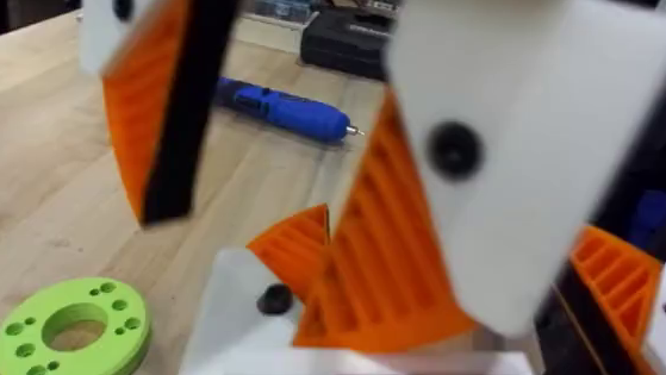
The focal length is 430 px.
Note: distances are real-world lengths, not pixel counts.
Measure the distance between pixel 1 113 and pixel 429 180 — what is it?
1.946 feet

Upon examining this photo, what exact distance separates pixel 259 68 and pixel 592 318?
70.1 centimetres

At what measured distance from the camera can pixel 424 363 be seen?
0.08m

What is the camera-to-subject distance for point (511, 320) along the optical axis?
64 millimetres

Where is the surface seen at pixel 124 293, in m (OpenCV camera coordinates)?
(-0.148, 0.076, 0.305)

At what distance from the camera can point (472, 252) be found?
0.212 ft

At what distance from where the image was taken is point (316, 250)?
4.69 inches

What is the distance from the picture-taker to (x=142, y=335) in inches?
11.13

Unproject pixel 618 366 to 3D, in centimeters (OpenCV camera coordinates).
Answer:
(6.9, 4.3, 10.5)

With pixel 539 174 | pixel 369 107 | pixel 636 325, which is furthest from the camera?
pixel 369 107

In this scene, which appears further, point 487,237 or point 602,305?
point 602,305

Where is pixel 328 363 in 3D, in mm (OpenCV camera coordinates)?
(-1, 31, 76)

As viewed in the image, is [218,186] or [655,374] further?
[218,186]

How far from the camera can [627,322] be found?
0.347ft

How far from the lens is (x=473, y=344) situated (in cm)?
34.0

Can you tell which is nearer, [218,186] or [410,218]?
[410,218]

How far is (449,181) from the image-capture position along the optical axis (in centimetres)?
6.5

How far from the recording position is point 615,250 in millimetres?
123

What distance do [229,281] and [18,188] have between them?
410mm

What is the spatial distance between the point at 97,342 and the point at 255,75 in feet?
1.74

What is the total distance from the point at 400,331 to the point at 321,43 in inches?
30.11

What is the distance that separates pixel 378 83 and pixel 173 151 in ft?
2.34

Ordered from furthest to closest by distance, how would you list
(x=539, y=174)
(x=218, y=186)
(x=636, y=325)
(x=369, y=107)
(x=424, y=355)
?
(x=369, y=107) > (x=218, y=186) > (x=636, y=325) > (x=424, y=355) > (x=539, y=174)
